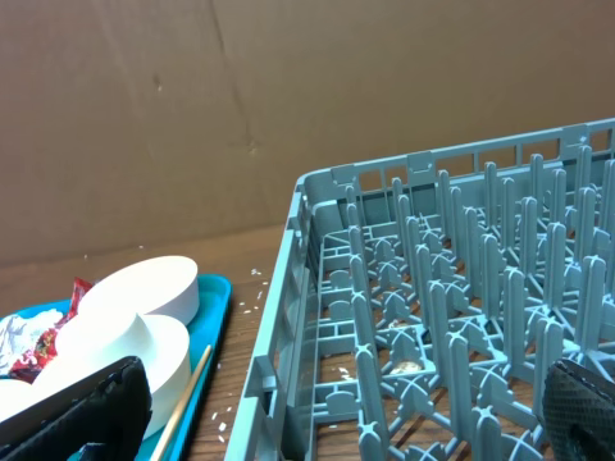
Q1. How far apart are the fingertips and the teal tray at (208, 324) (cm)? Format: JSON
A1. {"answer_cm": 36.4}

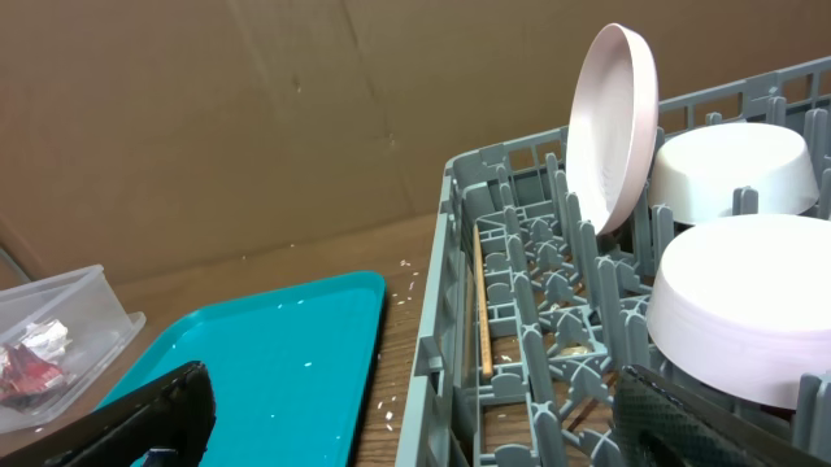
Q2. How far apart are the fingertips and the grey dish rack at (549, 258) (cm)? Format: JSON
A2. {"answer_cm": 33.0}

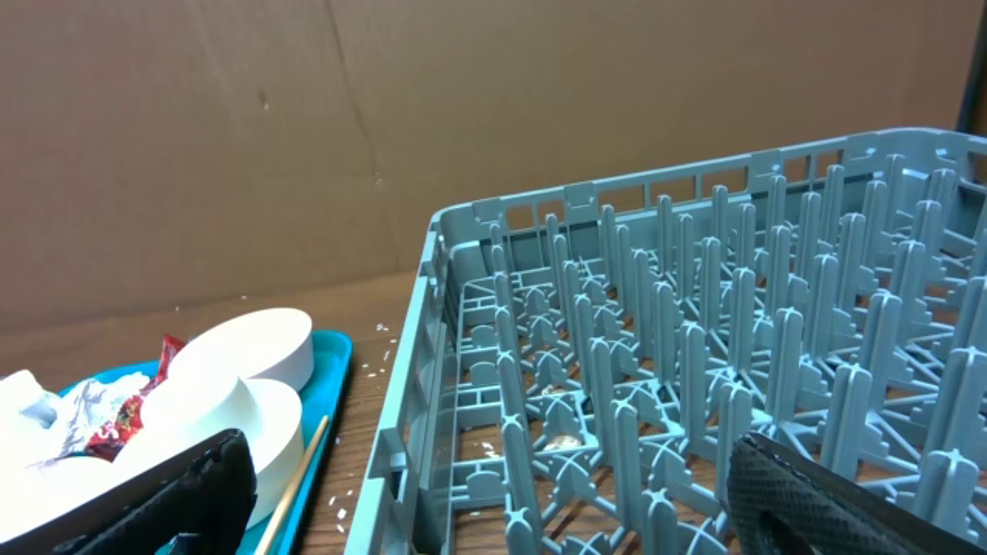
Q3. How far apart are the fingertips and the teal tray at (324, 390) (cm)? Format: JSON
A3. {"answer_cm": 36.4}

